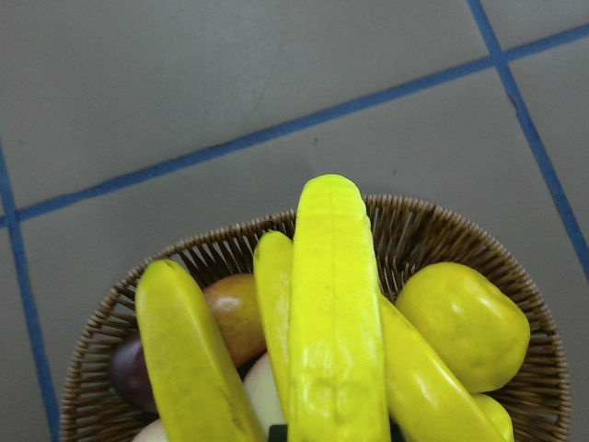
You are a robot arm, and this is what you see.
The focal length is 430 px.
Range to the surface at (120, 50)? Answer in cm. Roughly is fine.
Maybe 35 centimetres.
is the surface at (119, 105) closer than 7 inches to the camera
No
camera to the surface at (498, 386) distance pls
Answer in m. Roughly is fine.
Depth: 0.24 metres.
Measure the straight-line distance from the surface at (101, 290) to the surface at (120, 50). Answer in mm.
It's about 195 millimetres.
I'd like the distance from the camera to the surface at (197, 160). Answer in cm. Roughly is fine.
Somewhere near 33 centimetres.
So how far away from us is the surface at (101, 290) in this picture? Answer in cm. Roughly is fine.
About 32 centimetres from the camera.
